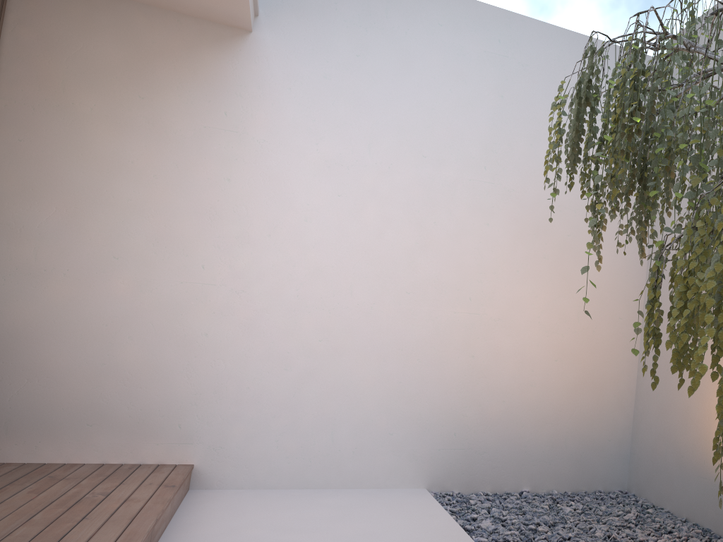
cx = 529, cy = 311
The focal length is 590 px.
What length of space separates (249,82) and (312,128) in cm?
41

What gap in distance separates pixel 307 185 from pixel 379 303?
2.69ft

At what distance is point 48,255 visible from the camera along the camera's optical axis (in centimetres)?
303

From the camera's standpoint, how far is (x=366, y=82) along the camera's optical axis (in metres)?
3.66

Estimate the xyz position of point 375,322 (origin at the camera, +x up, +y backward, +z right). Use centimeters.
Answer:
(-7, -364, -94)

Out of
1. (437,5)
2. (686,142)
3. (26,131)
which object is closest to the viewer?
(686,142)

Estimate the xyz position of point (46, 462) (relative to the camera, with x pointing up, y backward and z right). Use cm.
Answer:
(-77, -300, -242)

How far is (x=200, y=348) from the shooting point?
3.28m

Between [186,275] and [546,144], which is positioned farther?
[546,144]

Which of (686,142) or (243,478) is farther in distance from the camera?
(243,478)

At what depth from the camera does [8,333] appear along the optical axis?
116 inches

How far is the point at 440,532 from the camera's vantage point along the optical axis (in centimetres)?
287

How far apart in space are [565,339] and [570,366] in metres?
0.20

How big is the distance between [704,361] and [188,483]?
3.00m

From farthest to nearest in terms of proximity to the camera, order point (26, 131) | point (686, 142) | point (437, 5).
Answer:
point (437, 5), point (26, 131), point (686, 142)

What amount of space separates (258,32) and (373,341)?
1.92 m

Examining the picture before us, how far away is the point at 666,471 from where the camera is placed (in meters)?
3.89

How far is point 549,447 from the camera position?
4064mm

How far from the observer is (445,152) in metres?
3.84

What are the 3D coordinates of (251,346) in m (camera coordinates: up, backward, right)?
(-0.20, -3.37, -1.57)

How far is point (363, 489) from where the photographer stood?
358 cm

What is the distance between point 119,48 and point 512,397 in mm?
3005

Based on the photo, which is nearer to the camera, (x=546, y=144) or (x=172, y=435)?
(x=172, y=435)
